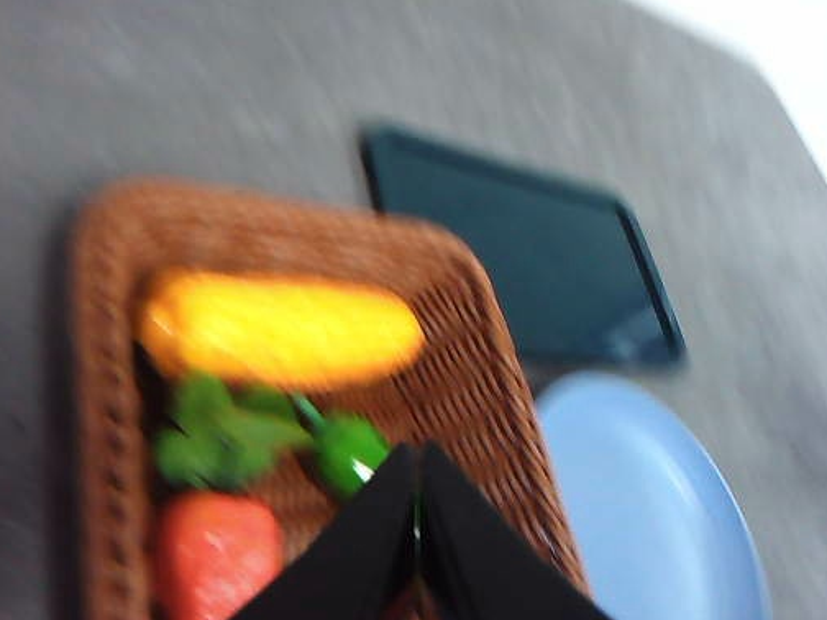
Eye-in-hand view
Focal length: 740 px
[INFO] the yellow corn cob width (real): 4.7 centimeters
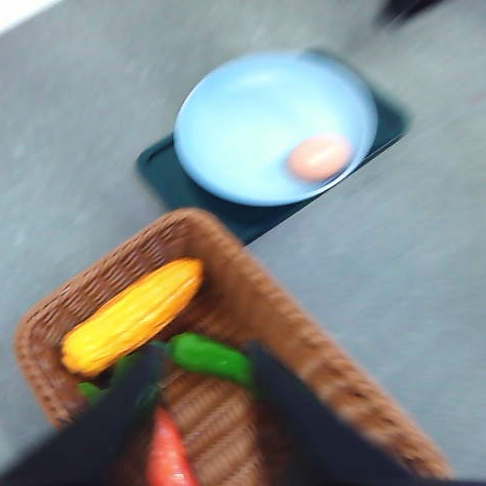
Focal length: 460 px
[INFO] the pinkish-brown egg width (real): 4.3 centimeters
